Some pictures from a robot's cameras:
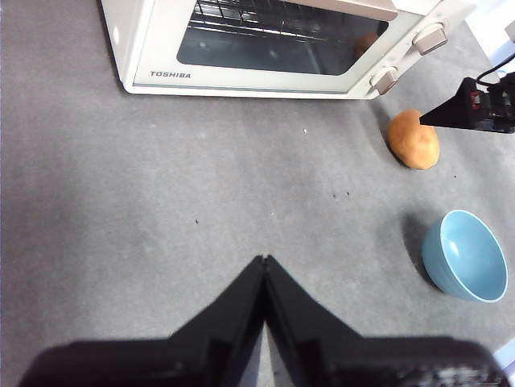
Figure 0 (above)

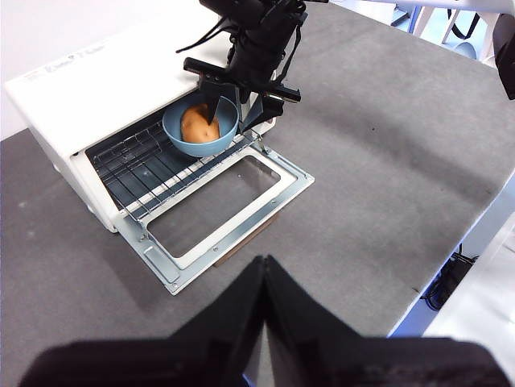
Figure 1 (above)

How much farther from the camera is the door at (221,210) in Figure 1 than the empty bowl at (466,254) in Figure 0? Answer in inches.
4.6 inches.

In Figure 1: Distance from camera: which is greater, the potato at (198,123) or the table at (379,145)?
The table.

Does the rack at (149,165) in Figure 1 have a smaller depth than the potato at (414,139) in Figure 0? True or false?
False.

